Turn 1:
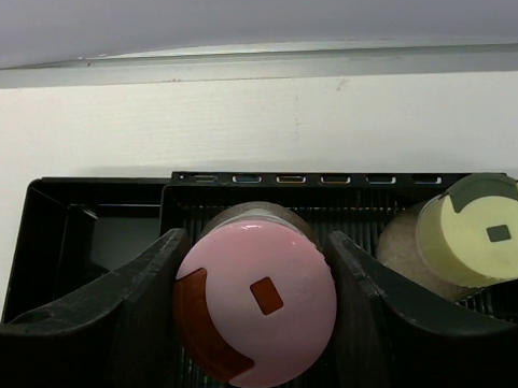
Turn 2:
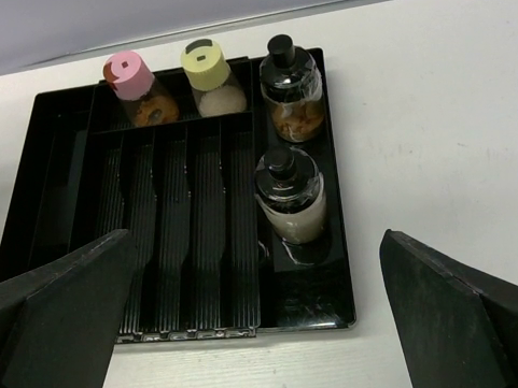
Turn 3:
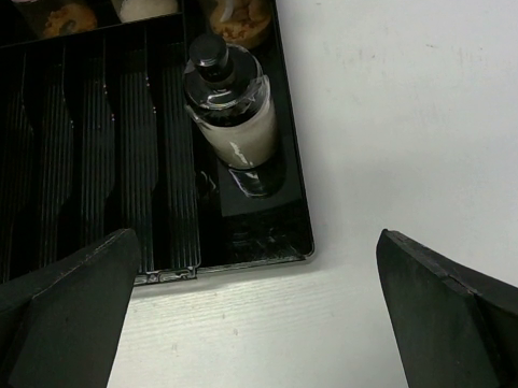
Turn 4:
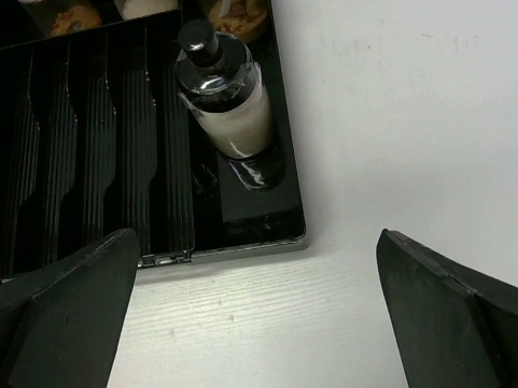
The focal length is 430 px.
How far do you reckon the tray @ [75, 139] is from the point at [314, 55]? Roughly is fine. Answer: 25 centimetres.
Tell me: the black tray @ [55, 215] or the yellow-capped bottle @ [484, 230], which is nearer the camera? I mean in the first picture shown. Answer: The yellow-capped bottle.
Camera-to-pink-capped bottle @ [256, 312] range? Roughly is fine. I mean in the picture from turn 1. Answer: 12 centimetres.
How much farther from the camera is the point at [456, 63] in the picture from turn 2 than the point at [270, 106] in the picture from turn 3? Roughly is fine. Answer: 19 centimetres.
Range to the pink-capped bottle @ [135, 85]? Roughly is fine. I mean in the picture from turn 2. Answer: 47 centimetres.
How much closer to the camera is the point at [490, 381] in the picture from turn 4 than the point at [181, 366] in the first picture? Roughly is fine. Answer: 19 centimetres.
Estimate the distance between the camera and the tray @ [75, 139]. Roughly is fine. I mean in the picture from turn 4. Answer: 42 centimetres.
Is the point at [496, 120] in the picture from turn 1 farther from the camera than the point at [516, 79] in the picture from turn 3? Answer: No.
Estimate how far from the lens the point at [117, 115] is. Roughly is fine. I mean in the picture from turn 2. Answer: 57 centimetres.
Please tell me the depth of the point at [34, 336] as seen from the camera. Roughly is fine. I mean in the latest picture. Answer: 9 centimetres.
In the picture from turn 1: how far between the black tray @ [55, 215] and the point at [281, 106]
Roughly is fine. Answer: 18 centimetres.
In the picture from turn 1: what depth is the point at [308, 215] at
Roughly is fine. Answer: 29 centimetres.
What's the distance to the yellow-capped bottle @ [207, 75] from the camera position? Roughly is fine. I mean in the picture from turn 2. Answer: 45 centimetres.
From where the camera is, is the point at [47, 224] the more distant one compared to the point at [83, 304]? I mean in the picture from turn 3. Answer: Yes.
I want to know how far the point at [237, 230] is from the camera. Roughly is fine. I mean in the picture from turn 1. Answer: 12 centimetres.
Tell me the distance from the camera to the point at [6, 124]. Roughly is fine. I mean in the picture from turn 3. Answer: 42 centimetres.
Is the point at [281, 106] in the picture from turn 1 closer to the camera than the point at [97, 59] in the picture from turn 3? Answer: Yes.
